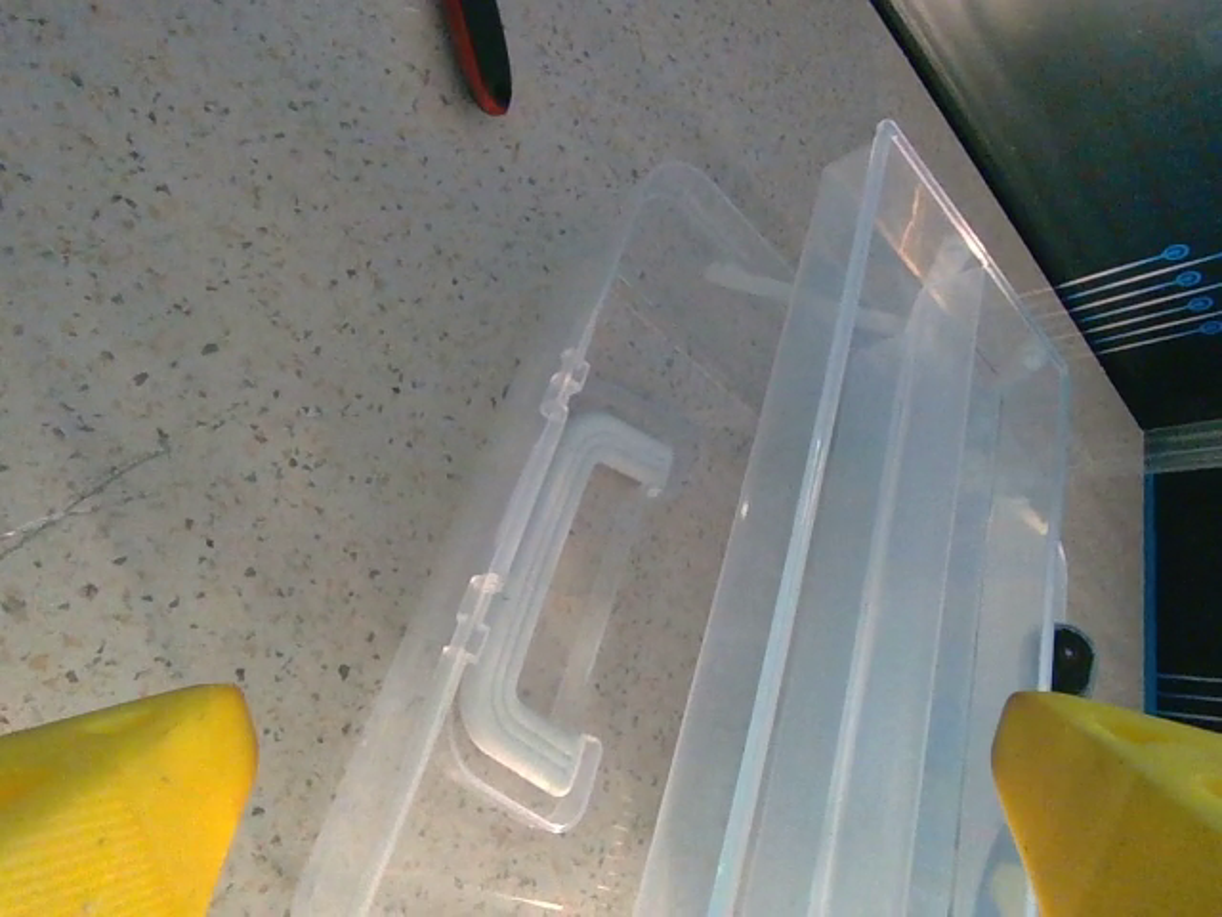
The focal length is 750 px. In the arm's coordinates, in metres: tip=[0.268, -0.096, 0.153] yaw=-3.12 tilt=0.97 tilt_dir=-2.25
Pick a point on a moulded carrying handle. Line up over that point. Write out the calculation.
Moulded carrying handle: at (554, 755)
Spot straight below the gripper: (256, 665)
Error right in the image ≈ 0.097 m
Error up in the image ≈ -0.033 m
Image right, in the arm's axes = (cos(yaw), sin(yaw)) = (cos(-3.12), sin(-3.12)) = (-1.000, -0.022)
Image up, in the arm's axes = (-sin(yaw), cos(yaw)) = (0.022, -1.000)
Move = error right × image right + error up × image up = 0.097 × (-1.000, -0.022) + (-0.033) × (0.022, -1.000) = (-0.098, 0.031) m
New position = tip + move = (0.268, -0.096) + (-0.098, 0.031) = (0.170, -0.065) m
Distance to move = √((-0.098)² + 0.031²) = 0.103 m
Lined up before the move (within 0.02 m)? 0.103 ≥ 0.02, so no
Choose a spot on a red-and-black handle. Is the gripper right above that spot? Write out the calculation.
Red-and-black handle: at (478, 37)
Spot straight below the gripper: (256, 665)
Error right in the image ≈ 0.043 m
Error up in the image ≈ 0.206 m
Image right, in the arm's axes = (cos(yaw), sin(yaw)) = (cos(-3.12), sin(-3.12)) = (-1.000, -0.022)
Image up, in the arm's axes = (-sin(yaw), cos(yaw)) = (0.022, -1.000)
Move = error right × image right + error up × image up = 0.043 × (-1.000, -0.022) + 0.206 × (0.022, -1.000) = (-0.038, -0.207) m
New position = tip + move = (0.268, -0.096) + (-0.038, -0.207) = (0.230, -0.303) m
Distance to move = √((-0.038)² + (-0.207)²) = 0.210 m
Lined up (within 0.02 m)? 0.210 ≥ 0.02, so no
